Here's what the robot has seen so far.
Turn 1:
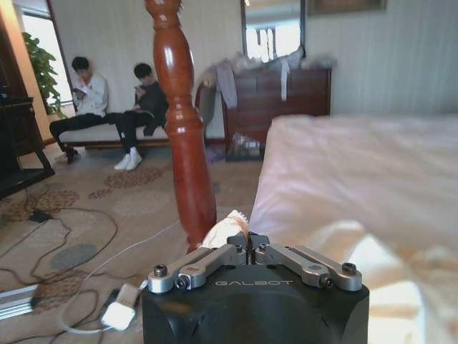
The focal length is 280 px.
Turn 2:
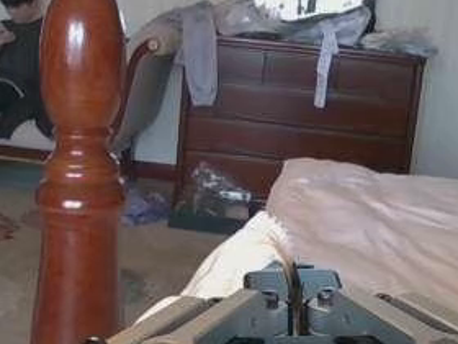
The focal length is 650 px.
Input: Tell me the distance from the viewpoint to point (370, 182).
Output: Roughly 5.3 ft
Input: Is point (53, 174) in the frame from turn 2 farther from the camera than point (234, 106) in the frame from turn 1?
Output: Nope
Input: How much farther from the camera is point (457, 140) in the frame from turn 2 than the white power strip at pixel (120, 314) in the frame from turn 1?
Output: 8.1 ft
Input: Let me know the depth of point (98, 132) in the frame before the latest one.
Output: Roughly 10.6 ft
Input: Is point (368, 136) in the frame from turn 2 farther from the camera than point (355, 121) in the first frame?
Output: Yep
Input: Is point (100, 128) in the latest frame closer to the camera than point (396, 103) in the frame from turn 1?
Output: Yep
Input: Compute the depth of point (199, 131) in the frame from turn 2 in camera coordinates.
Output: Roughly 10.6 ft
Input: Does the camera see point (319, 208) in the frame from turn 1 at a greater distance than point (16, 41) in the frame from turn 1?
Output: Nope
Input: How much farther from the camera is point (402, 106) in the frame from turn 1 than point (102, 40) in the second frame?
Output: 8.9 ft
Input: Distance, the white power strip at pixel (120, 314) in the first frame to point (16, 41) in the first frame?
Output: Roughly 15.2 ft
